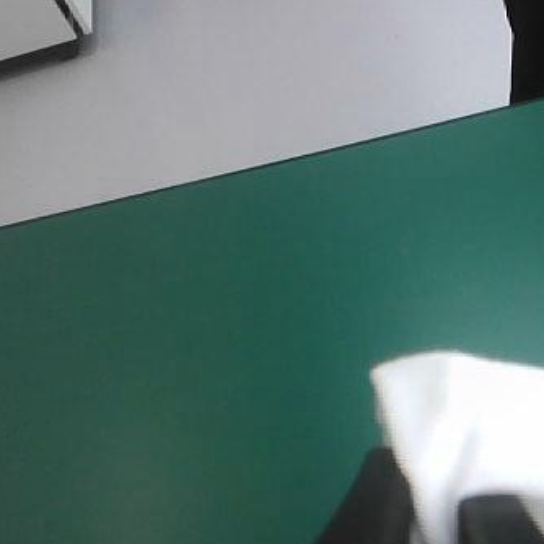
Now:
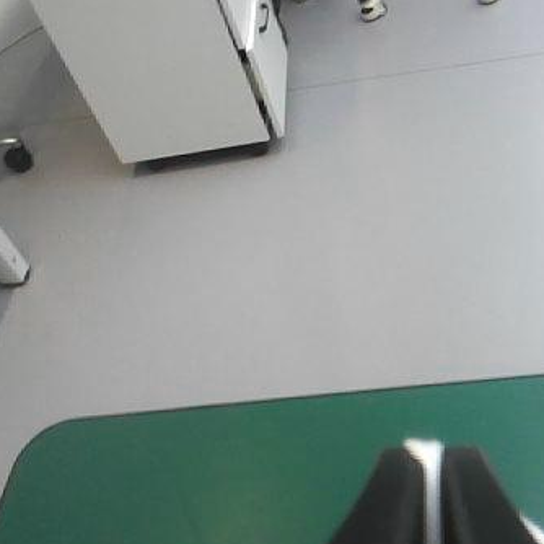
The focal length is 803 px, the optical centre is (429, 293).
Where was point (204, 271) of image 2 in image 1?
[19, 191]
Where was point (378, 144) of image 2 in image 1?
[203, 29]
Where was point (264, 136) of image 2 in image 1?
[70, 33]
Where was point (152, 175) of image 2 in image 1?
out of view
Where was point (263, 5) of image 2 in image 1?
out of view
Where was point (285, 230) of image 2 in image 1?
[107, 135]
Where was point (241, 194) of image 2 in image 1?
[55, 103]
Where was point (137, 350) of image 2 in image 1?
out of view
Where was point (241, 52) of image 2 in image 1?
out of view
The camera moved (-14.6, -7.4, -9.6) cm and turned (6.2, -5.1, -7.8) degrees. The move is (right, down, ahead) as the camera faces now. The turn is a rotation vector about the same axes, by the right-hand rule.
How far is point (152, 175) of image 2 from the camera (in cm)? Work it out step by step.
In image 1: out of view, so can't triangulate
Estimated depth ≈ 212.5 cm
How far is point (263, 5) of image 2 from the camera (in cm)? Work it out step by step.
In image 1: out of view, so can't triangulate
Estimated depth ≈ 213.2 cm
